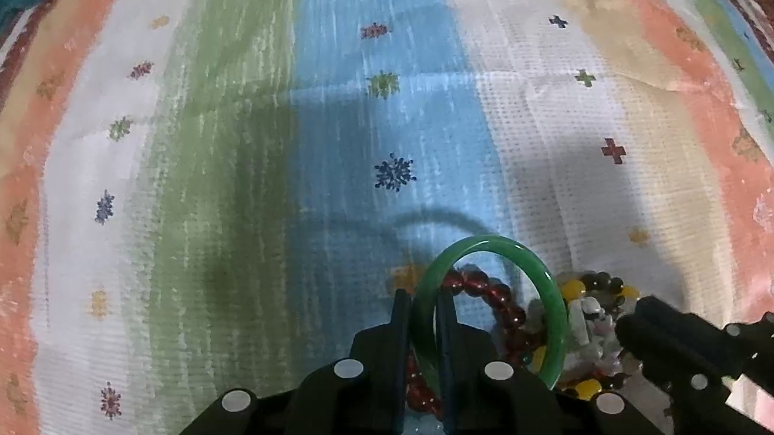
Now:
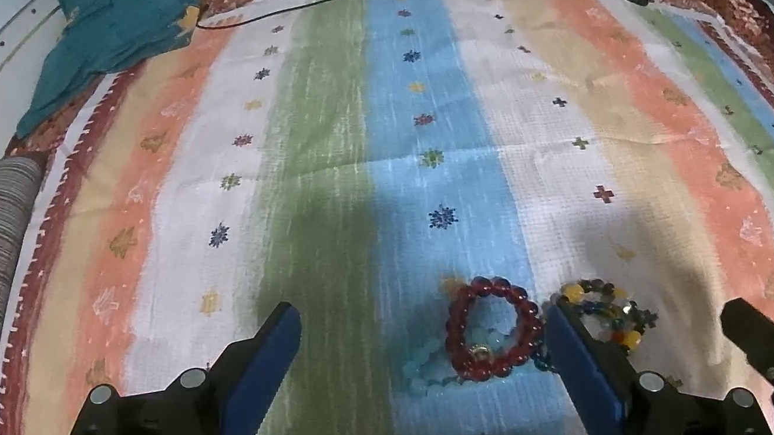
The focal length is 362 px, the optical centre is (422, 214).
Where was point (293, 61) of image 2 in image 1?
out of view
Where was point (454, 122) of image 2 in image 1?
[418, 36]
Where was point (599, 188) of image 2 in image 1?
[609, 142]
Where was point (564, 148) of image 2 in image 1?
[566, 83]
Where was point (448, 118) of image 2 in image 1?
[410, 29]
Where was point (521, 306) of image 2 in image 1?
[503, 311]
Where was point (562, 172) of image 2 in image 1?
[562, 116]
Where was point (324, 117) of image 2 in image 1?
[241, 30]
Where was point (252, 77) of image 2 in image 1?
out of view
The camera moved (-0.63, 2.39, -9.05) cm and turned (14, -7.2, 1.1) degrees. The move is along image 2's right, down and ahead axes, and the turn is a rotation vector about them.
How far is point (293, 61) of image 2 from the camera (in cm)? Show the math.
Same point in image 1: out of view, so can't triangulate
Depth by eye ≈ 41.3 cm
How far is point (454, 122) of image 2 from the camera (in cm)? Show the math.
Same point in image 1: (418, 36)
Lens distortion: too large to triangulate
Depth by eye ≈ 34.4 cm
